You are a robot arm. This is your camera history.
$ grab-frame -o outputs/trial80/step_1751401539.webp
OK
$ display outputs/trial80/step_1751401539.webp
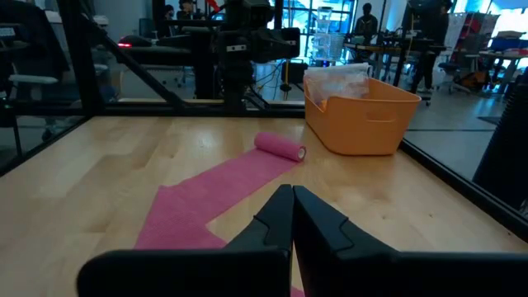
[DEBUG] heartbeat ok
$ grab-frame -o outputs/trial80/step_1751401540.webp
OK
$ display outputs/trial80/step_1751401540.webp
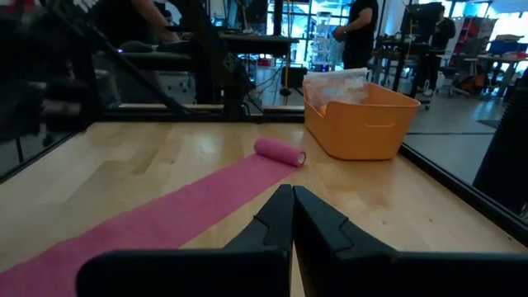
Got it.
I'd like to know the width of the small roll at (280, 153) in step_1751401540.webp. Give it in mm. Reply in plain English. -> It's about 40 mm across.
